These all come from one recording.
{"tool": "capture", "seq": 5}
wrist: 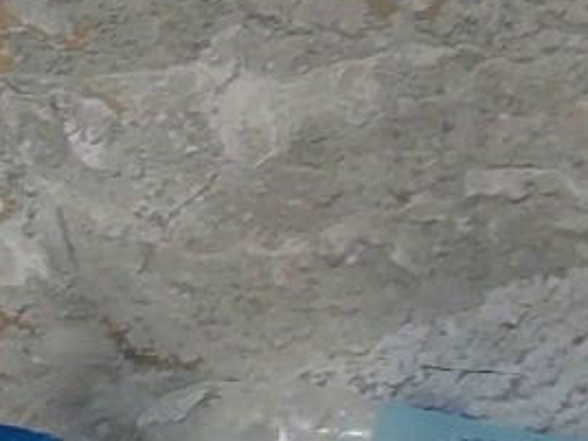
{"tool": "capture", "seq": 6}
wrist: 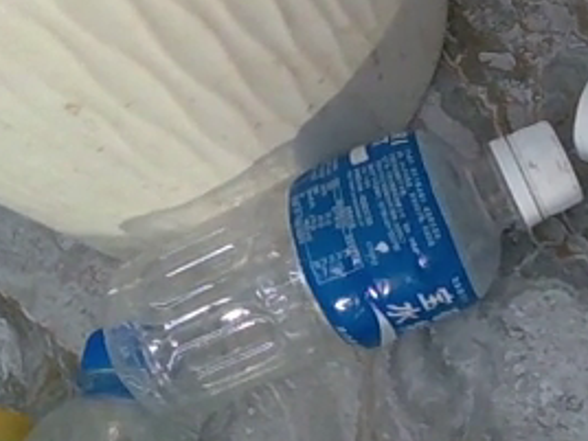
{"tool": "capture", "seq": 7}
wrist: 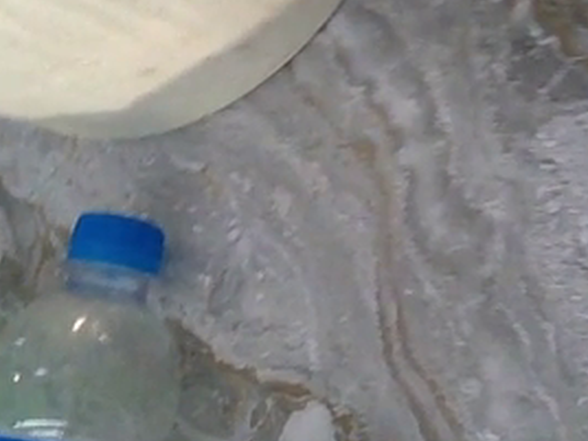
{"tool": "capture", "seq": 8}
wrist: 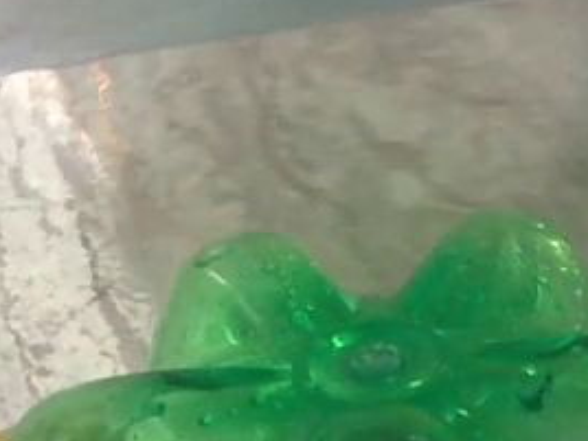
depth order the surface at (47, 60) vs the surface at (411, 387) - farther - the surface at (47, 60)
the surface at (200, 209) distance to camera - 0.115m
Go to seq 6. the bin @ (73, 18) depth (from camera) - 0.221m
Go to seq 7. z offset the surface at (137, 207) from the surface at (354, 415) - 0.057m
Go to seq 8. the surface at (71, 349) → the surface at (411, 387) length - 0.067m
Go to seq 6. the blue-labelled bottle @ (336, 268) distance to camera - 0.267m
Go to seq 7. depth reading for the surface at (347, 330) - 0.273m
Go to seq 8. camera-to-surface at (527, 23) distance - 0.103m
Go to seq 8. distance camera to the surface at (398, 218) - 0.113m
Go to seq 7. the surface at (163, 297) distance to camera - 0.312m
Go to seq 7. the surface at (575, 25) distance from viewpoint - 0.251m
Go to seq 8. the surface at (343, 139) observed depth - 0.110m
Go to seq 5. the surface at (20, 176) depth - 0.163m
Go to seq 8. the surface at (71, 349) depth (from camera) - 0.123m
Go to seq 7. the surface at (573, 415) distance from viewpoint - 0.235m
